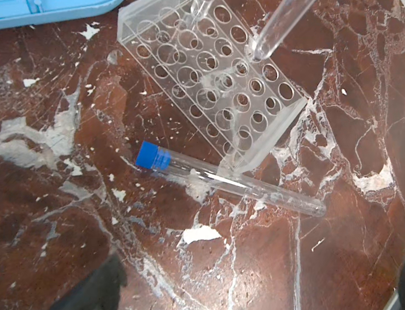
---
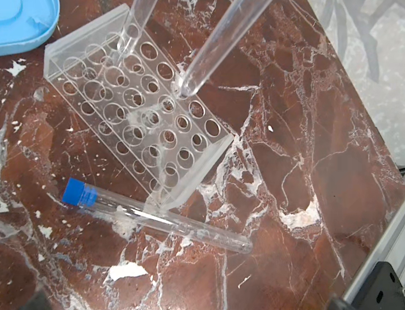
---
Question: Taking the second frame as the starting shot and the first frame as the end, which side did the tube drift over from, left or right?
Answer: Left.

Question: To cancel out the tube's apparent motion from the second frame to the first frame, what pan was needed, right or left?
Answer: Right.

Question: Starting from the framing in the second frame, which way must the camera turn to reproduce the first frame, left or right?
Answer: Left.

